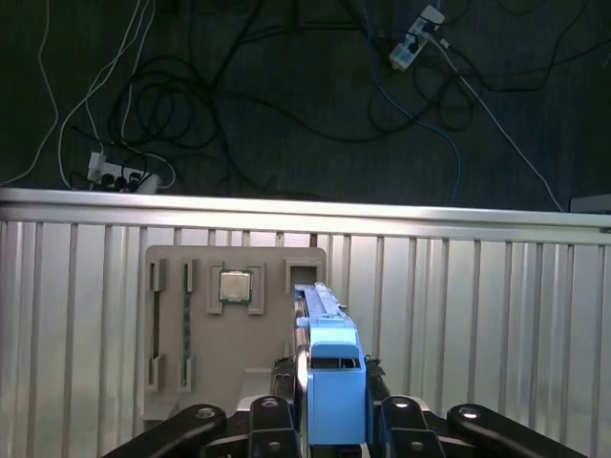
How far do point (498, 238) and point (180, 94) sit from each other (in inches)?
44.54

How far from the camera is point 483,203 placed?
4.225 ft

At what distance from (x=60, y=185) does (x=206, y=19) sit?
2.428 feet

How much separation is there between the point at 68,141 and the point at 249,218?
3.714ft

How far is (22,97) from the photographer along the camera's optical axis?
1.255 meters

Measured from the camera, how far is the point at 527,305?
0.456 m

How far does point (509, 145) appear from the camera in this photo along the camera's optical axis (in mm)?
1288

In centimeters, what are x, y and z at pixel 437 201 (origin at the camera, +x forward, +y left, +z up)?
(128.2, -45.0, 10.8)

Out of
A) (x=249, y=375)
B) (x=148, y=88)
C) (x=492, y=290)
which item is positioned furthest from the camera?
(x=148, y=88)

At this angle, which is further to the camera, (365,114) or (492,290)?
(365,114)

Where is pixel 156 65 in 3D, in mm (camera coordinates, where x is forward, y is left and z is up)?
(1253, 499, 563)

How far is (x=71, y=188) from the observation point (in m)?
1.254

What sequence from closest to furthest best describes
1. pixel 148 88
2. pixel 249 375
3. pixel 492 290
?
pixel 249 375
pixel 492 290
pixel 148 88

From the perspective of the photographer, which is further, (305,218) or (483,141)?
(483,141)

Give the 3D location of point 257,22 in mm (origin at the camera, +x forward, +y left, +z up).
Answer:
(1247, 159, 703)

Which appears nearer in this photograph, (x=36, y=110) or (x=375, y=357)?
(x=375, y=357)

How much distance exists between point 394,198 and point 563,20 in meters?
0.863

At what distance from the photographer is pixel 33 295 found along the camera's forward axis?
1.407 ft

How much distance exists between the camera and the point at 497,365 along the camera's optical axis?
1.488ft

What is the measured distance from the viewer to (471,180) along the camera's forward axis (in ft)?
4.213

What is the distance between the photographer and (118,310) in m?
0.434

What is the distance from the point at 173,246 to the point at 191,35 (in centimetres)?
108.7

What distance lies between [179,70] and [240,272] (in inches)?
42.37
